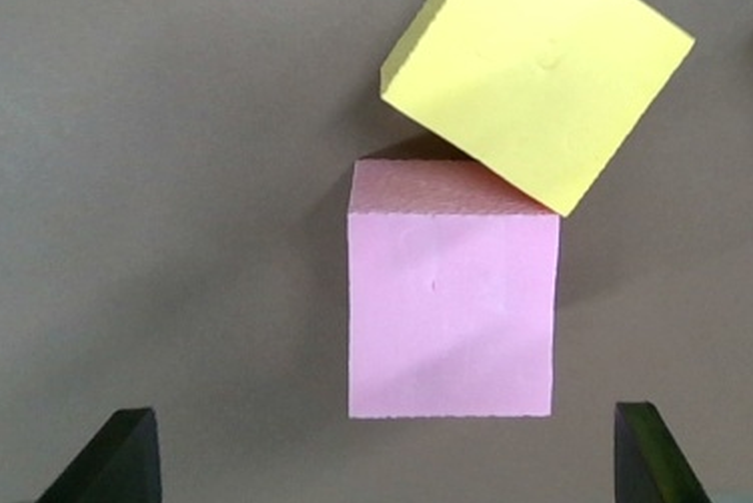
**Question:** Please report the left/right offset of the tilted yellow block at pixel x=537, y=61 from the gripper. Measure in m. Tell me briefly.
**Answer:** 0.038 m right, more or less.

**Question:** Still short of the tilted yellow block at pixel x=537, y=61 after the jaws advance 0.1 m straight ahead?
**Answer:** no

**Question:** vertical offset, wrist-cam image, gripper line to the tilted yellow block at pixel x=537, y=61
Measure in m. Tell me briefly.
**Answer:** Approximately 0.075 m up.

